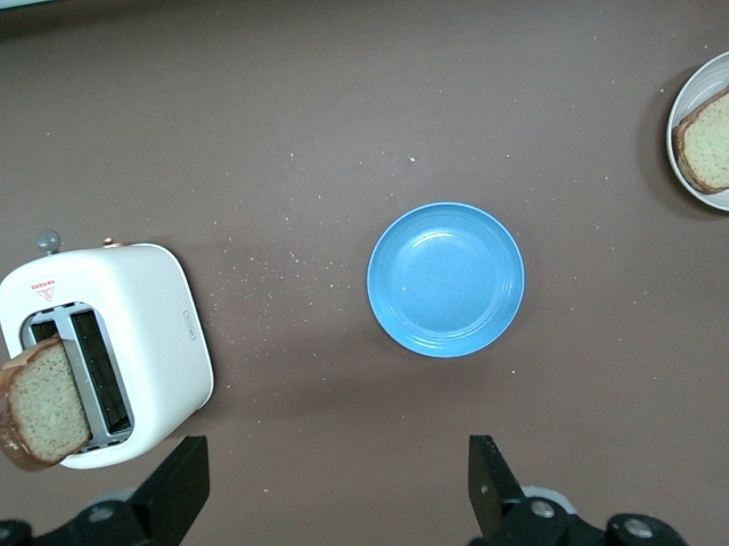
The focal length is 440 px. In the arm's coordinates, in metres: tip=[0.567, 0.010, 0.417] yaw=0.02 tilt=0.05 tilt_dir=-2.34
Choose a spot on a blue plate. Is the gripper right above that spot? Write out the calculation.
Blue plate: pixel (447, 266)
Spot straight below the gripper: (371, 288)
Gap right in the image ≈ 0.098 m
Gap up in the image ≈ 0.024 m
Image right, in the arm's axes = (cos(yaw), sin(yaw)) = (cos(0.02), sin(0.02)) = (1.000, 0.020)
Image up, in the arm's axes = (-sin(yaw), cos(yaw)) = (-0.020, 1.000)
Move = gap right · image right + gap up · image up = 0.098 · (1.000, 0.020) + 0.024 · (-0.020, 1.000) = (0.098, 0.026) m
Target = tip + move = (0.567, 0.010) + (0.098, 0.026) = (0.665, 0.036) m
Distance to move = √(0.098² + 0.026²) = 0.101 m
Lined up (within 0.02 m)? 0.101 ≥ 0.02, so no
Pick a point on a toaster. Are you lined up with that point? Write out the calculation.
Toaster: pixel (117, 302)
Spot straight below the gripper: (371, 288)
Gap right in the image ≈ -0.246 m
Gap up in the image ≈ 0.009 m (measured in the arm's xy plane; from this camera angle, the point appears below the landing spot)
Image right, in the arm's axes = (cos(yaw), sin(yaw)) = (cos(0.02), sin(0.02)) = (1.000, 0.020)
Image up, in the arm's axes = (-sin(yaw), cos(yaw)) = (-0.020, 1.000)
Move = gap right · image right + gap up · image up = -0.246 · (1.000, 0.020) + 0.009 · (-0.020, 1.000) = (-0.246, 0.004) m
Target = tip + move = (0.567, 0.010) + (-0.246, 0.004) = (0.321, 0.014) m
Distance to move = √((-0.246)² + 0.004²) = 0.246 m
Lined up (within 0.02 m)? 0.246 ≥ 0.02, so no
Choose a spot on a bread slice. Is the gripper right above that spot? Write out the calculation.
Bread slice: pixel (43, 425)
Spot straight below the gripper: (371, 288)
Gap right in the image ≈ -0.291 m
Gap up in the image ≈ -0.094 m
Image right, in the arm's axes = (cos(yaw), sin(yaw)) = (cos(0.02), sin(0.02)) = (1.000, 0.020)
Image up, in the arm's axes = (-sin(yaw), cos(yaw)) = (-0.020, 1.000)
Move = gap right · image right + gap up · image up = -0.291 · (1.000, 0.020) + (-0.094) · (-0.020, 1.000) = (-0.289, -0.100) m
Target = tip + move = (0.567, 0.010) + (-0.289, -0.100) = (0.278, -0.090) m
Distance to move = √((-0.289)² + (-0.100)²) = 0.306 m
Lined up (within 0.02 m)? 0.306 ≥ 0.02, so no
